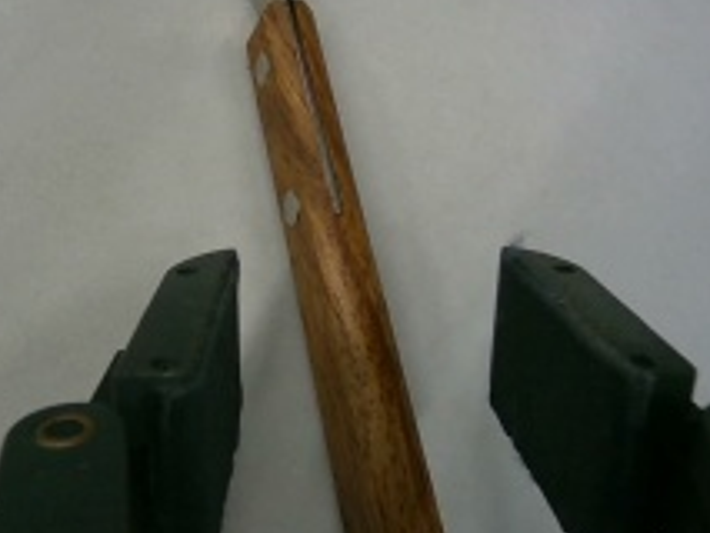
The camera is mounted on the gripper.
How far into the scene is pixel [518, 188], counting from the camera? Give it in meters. About 0.14 meters
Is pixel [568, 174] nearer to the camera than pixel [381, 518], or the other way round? Pixel [381, 518]
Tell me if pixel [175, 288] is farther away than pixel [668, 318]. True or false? False
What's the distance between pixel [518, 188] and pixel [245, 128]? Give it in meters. About 0.05 meters
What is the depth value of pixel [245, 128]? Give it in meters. About 0.13 meters
